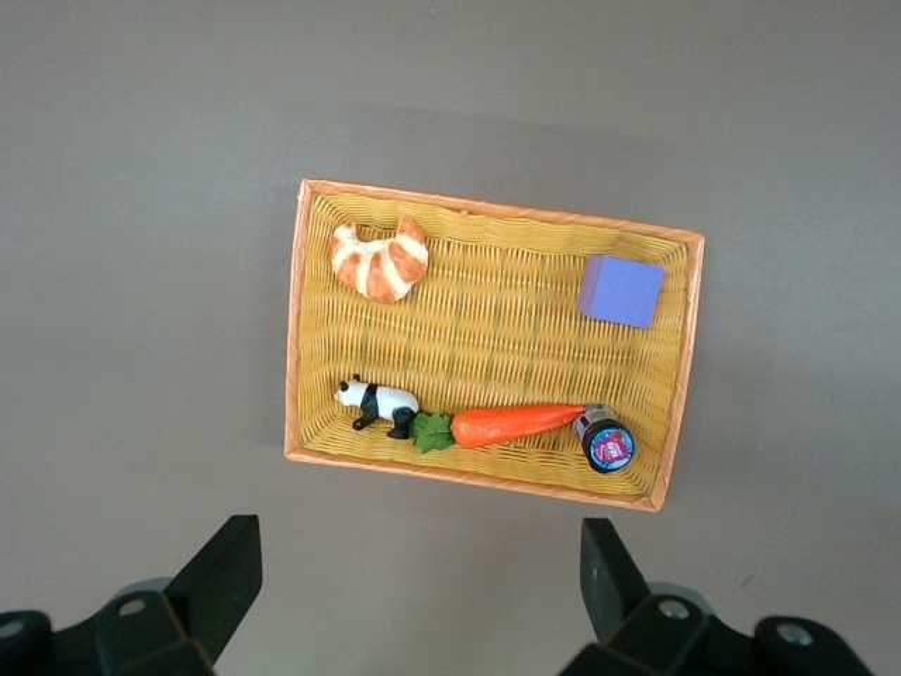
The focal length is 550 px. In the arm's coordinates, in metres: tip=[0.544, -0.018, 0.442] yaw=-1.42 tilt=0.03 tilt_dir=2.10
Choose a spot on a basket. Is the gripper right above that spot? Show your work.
Basket: at (489, 331)
Going straight down, the gripper lands at: (458, 360)
Offset right in the image: about 0.033 m
Offset up in the image: about 0.031 m
Image right, in the arm's axes = (cos(yaw), sin(yaw)) = (cos(-1.42), sin(-1.42)) = (0.150, -0.989)
Image up, in the arm's axes = (-sin(yaw), cos(yaw)) = (0.989, 0.150)
Move = offset right * image right + offset up * image up = 0.033 * (0.150, -0.989) + 0.031 * (0.989, 0.150) = (0.036, -0.028) m
Target = tip + move = (0.544, -0.018) + (0.036, -0.028) = (0.580, -0.046) m
Length of the move = sqrt(0.036^2 + (-0.028)^2) = 0.046 m
Lined up (within 0.02 m)? 0.046 >= 0.02, so no
